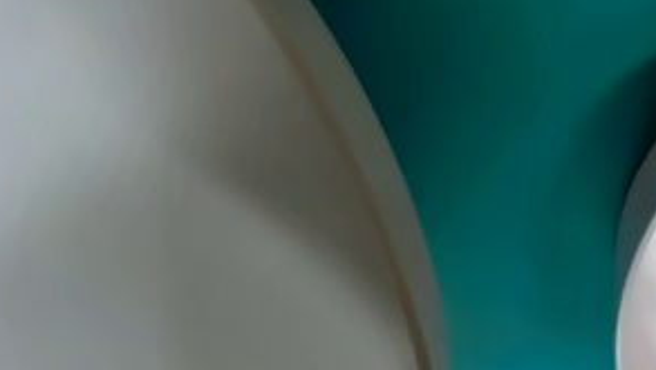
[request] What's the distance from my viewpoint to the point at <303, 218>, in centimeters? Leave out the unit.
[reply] 10.7
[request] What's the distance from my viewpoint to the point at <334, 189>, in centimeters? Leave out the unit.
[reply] 10.3
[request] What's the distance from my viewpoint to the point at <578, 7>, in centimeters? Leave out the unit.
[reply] 16.2
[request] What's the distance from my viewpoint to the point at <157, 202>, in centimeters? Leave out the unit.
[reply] 11.9
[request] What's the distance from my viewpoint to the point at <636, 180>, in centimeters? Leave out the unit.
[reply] 17.0
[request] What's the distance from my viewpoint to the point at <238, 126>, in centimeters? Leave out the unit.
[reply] 10.7
